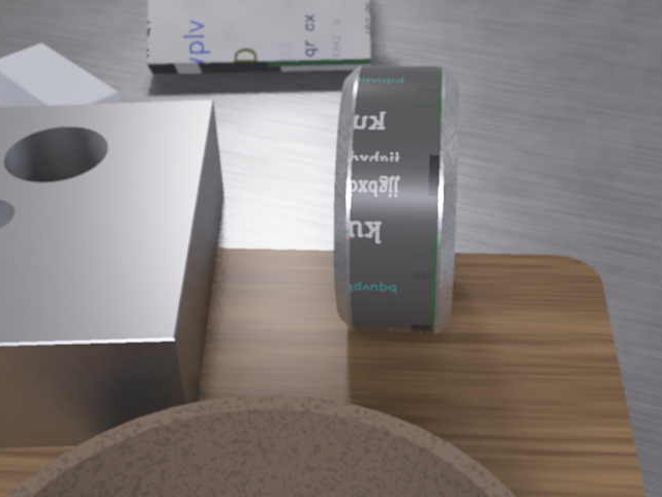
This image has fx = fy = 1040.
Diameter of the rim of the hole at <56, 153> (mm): 36
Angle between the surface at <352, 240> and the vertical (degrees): 17
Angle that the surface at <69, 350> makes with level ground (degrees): 90
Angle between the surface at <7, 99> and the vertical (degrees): 0
